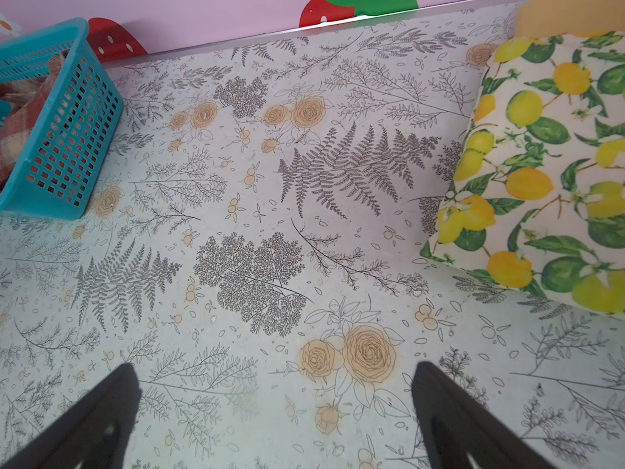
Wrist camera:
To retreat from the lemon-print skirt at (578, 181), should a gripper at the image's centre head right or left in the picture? left
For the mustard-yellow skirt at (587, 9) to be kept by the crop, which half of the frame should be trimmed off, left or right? left
